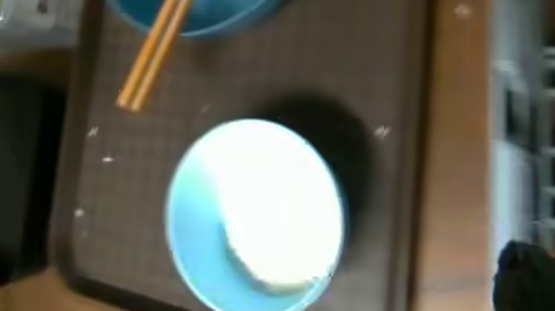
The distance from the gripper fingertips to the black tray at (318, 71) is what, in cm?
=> about 28.0 centimetres
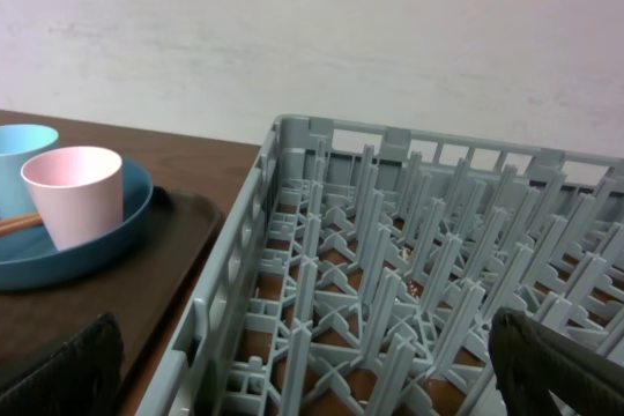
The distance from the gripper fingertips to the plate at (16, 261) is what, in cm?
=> about 26.4 centimetres
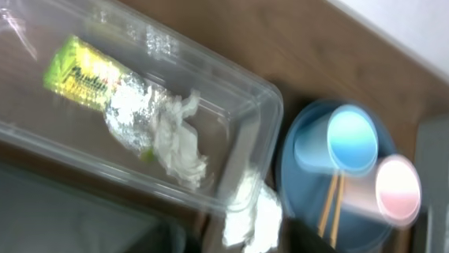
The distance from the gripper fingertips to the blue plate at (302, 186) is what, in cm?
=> about 29.0 centimetres
